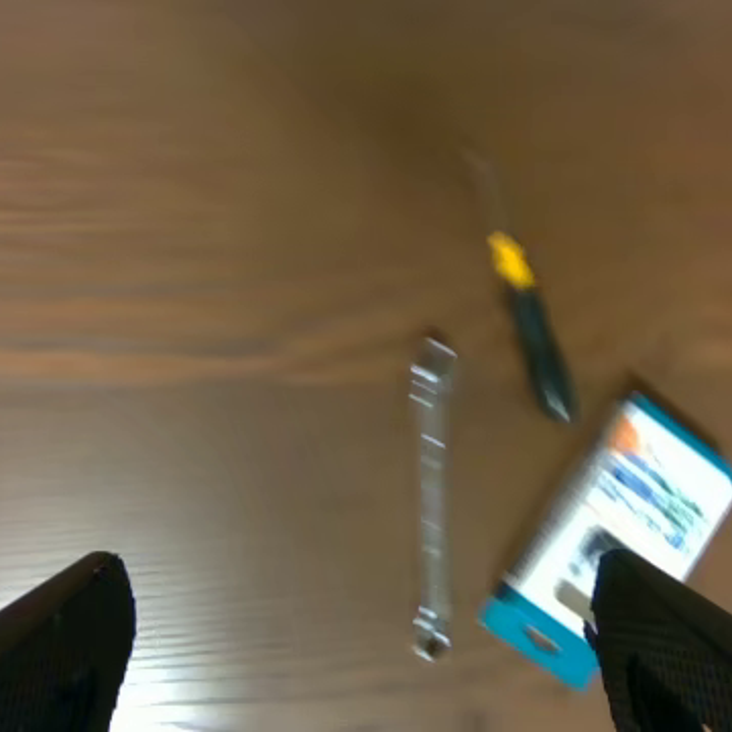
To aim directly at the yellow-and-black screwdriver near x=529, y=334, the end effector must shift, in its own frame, down.
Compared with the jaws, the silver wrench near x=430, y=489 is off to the right.
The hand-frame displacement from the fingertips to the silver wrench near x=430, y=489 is 41 mm right, 136 mm down and 221 mm forward.
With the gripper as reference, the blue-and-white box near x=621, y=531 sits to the right.
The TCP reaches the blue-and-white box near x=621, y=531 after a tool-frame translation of 141 mm right, 153 mm down and 208 mm forward.
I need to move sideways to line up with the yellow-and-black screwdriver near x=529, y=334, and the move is 94 mm right.
